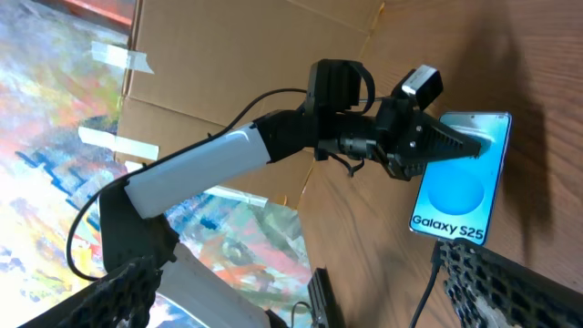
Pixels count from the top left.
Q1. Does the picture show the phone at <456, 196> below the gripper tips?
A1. no

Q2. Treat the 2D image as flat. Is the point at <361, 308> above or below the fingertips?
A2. below

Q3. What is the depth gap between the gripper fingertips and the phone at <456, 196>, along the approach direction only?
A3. about 18.4 centimeters

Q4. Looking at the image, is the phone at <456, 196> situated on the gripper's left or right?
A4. right

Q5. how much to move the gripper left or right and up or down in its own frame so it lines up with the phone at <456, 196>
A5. 16.7 centimeters to the right, 8.2 centimeters down

